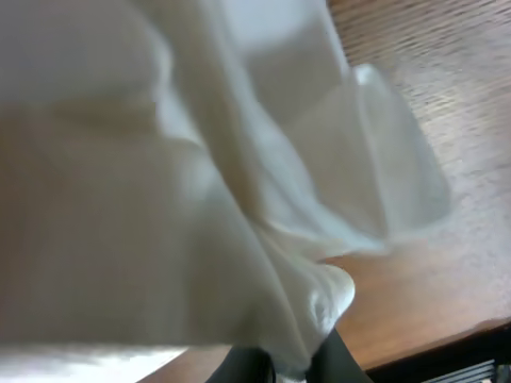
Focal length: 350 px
The horizontal and vertical correction to target the white cloth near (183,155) is 3.4 centimeters to the left and 3.5 centimeters up.
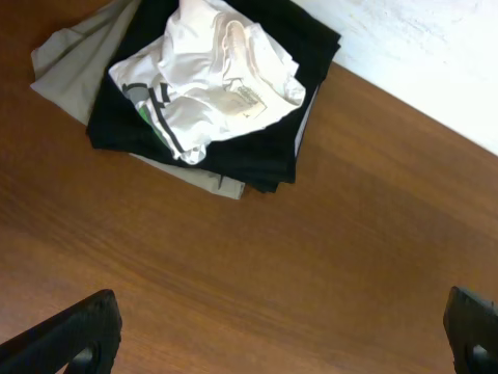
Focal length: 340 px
The horizontal and vertical correction to target the beige garment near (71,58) is 26.1 centimeters to the left and 3.5 centimeters up.
